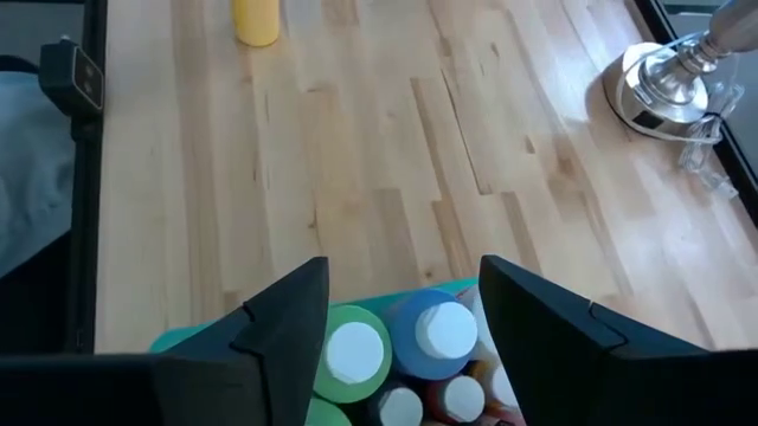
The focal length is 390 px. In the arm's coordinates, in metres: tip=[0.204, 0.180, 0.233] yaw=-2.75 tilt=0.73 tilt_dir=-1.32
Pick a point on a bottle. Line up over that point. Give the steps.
Bottle: pixel (357, 350)
Spot straight below the gripper: (370, 315)
Error right in the image ≈ -0.010 m
Error up in the image ≈ -0.019 m
Image right, in the arm's axes = (cos(yaw), sin(yaw)) = (cos(-2.75), sin(-2.75)) = (-0.924, -0.382)
Image up, in the arm's axes = (-sin(yaw), cos(yaw)) = (0.382, -0.924)
Move = error right * image right + error up * image up = -0.010 * (-0.924, -0.382) + (-0.019) * (0.382, -0.924) = (0.002, 0.021) m
Goal = tip + move = (0.204, 0.180) + (0.002, 0.021) = (0.206, 0.201) m
Distance to move = sqrt(0.002^2 + 0.021^2) = 0.021 m
Lined up already (within 0.02 m)? 0.021 >= 0.02, so no
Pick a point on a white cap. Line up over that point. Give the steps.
White cap: pixel (445, 323)
Spot straight below the gripper: (370, 315)
Error right in the image ≈ 0.034 m
Error up in the image ≈ -0.006 m
Image right, in the arm's axes = (cos(yaw), sin(yaw)) = (cos(-2.75), sin(-2.75)) = (-0.924, -0.382)
Image up, in the arm's axes = (-sin(yaw), cos(yaw)) = (0.382, -0.924)
Move = error right * image right + error up * image up = 0.034 * (-0.924, -0.382) + (-0.006) * (0.382, -0.924) = (-0.034, -0.007) m
Goal = tip + move = (0.204, 0.180) + (-0.034, -0.007) = (0.170, 0.173) m
Distance to move = sqrt((-0.034)^2 + (-0.007)^2) = 0.035 m
Lined up already (within 0.02 m)? 0.035 >= 0.02, so no
